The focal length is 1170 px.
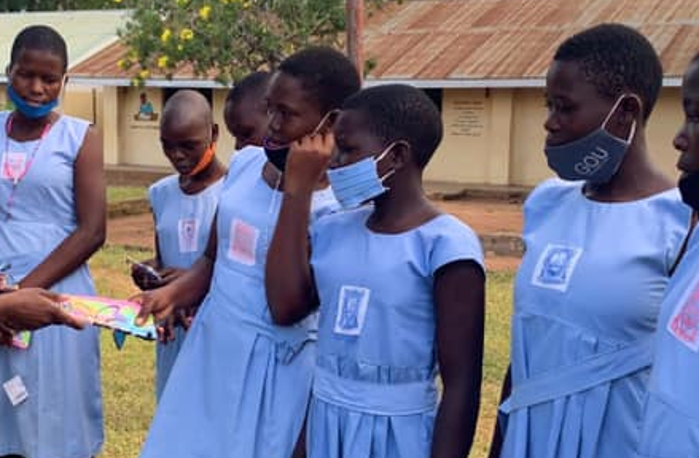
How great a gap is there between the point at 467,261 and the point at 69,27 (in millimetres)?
28308

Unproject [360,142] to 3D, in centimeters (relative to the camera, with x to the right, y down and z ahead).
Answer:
(2, -20, 271)

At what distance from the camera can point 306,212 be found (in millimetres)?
2894

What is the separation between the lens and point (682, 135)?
2.07 m

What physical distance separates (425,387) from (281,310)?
476mm

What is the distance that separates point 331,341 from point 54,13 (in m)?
29.9

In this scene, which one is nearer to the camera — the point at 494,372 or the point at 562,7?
the point at 494,372

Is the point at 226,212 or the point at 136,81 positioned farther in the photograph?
the point at 136,81

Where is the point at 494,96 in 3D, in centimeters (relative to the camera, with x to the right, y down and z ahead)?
(264, -241, 2189)

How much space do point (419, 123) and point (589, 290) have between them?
0.58m

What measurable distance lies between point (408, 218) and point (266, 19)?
52.2 feet

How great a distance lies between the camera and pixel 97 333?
13.4 ft

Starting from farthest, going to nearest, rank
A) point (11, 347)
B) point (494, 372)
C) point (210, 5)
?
point (210, 5), point (494, 372), point (11, 347)

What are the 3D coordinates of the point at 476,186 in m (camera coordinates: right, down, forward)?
(2.33, -0.76, 21.85)

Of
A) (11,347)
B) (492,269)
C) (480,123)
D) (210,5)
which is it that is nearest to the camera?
(11,347)

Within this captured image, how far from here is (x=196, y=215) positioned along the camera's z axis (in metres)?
3.98

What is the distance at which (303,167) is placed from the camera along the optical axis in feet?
9.57

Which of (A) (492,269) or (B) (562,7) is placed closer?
(A) (492,269)

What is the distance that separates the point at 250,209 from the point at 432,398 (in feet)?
2.70

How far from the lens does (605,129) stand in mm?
2514

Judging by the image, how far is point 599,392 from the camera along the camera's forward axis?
2.45 meters

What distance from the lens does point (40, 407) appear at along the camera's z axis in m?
3.88

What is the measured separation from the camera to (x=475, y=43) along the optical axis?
74.3ft
